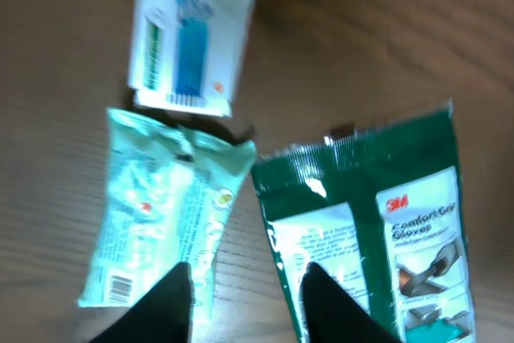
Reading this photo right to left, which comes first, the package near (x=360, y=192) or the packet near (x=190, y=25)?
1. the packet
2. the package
2. the package

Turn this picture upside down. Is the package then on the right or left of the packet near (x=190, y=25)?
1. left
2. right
1. left

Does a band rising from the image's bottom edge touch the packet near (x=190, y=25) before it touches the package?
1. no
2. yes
1. no

